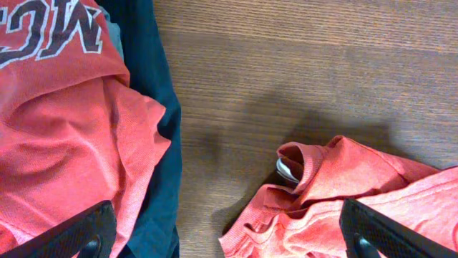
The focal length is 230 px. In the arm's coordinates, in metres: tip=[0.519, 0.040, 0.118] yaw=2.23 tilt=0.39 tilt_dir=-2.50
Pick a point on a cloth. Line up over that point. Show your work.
Cloth: at (262, 230)
Where the gripper would land: (227, 156)
Gap right in the image: about 0.032 m
Gap up in the image: about -0.063 m
Image right, in the arm's axes = (cos(yaw), sin(yaw)) = (cos(2.23), sin(2.23)) = (-0.612, 0.790)
Image up, in the arm's axes = (-sin(yaw), cos(yaw)) = (-0.790, -0.612)
Move = gap right * image right + gap up * image up = 0.032 * (-0.612, 0.790) + (-0.063) * (-0.790, -0.612) = (0.030, 0.064) m
Goal = tip + move = (0.519, 0.040) + (0.030, 0.064) = (0.549, 0.104) m
Distance to move = sqrt(0.030^2 + 0.064^2) = 0.071 m
Lined up to begin with (within 0.02 m)? 0.071 >= 0.02, so no
